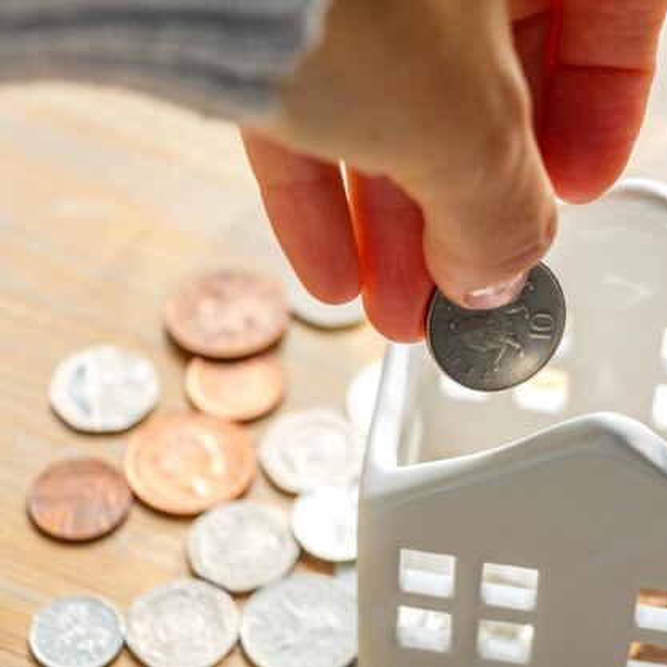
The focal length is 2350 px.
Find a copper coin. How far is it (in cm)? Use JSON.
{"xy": [189, 463], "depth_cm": 46.8}
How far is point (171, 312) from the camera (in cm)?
49.5
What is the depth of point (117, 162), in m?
0.53
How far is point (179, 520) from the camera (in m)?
0.46
